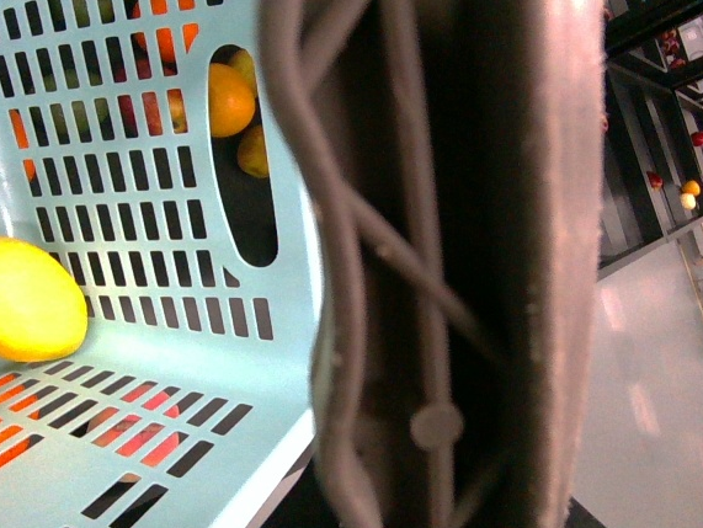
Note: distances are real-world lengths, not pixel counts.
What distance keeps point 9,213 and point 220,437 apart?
195mm

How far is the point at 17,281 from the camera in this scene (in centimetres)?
27.0

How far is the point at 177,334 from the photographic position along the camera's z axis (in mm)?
283

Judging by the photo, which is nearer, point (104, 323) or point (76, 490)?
point (76, 490)

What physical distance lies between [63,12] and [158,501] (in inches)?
9.18

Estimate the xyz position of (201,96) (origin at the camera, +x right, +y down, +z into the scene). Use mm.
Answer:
(-72, -81, 239)

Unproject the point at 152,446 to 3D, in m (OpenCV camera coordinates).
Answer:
(-0.094, 0.086, 0.230)

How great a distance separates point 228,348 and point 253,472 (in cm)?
7.8

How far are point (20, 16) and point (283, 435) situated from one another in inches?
10.13

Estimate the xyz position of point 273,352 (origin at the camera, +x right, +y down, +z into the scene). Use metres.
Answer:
(-0.041, 0.047, 0.259)

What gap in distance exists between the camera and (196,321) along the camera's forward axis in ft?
0.88

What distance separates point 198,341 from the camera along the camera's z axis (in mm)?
279

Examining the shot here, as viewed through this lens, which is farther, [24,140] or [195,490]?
[24,140]

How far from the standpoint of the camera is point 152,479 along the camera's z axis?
211mm

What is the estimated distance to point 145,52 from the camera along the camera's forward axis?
0.24 metres

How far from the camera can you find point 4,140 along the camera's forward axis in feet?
0.94

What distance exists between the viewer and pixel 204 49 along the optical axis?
22.9 centimetres

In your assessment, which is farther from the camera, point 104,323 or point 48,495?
point 104,323

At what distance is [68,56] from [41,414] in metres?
0.18

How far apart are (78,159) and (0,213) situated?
0.07m

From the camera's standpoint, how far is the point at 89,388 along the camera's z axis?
0.27 meters
